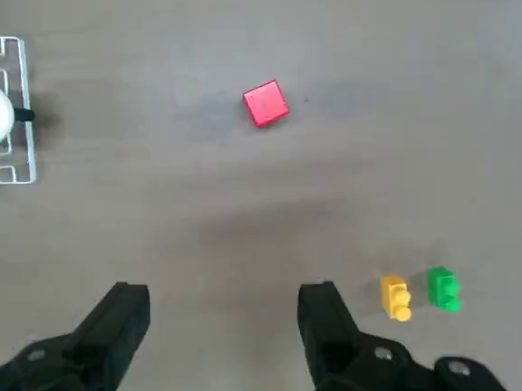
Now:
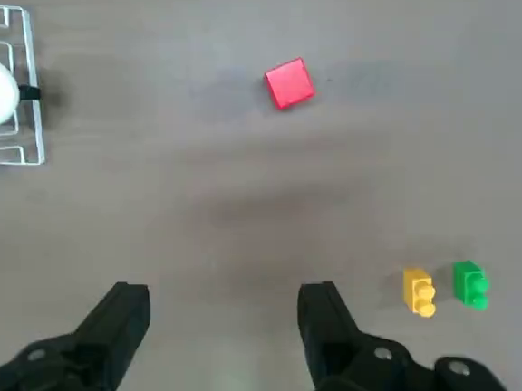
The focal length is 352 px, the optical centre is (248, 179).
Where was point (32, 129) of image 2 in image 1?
[24, 150]
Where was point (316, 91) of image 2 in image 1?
[292, 110]
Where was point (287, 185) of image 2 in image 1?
[268, 197]
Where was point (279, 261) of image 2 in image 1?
[262, 271]
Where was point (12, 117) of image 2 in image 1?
[5, 138]
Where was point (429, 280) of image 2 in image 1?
[404, 285]
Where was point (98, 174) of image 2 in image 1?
[87, 191]
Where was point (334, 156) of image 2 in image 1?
[311, 169]
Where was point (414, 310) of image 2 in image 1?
[392, 316]
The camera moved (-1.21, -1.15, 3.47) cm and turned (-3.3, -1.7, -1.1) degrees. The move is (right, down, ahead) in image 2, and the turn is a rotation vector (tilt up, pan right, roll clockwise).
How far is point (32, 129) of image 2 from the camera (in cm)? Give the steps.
Same point in image 1: (24, 150)
Lens distortion: small
Corrected for the turn = (24, 150) rotated by (3.3, 1.7, 1.1) degrees = (38, 126)
Disparity in x = 38 − 32 = 6 px, too small to triangulate
Depth ≈ 54.0 cm
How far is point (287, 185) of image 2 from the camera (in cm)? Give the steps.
Same point in image 1: (268, 197)
Lens distortion: small
Corrected for the turn = (268, 197) rotated by (3.3, 1.7, 1.1) degrees = (278, 177)
Disparity in x = 278 − 287 = -9 px, too small to triangulate
Depth ≈ 56.5 cm
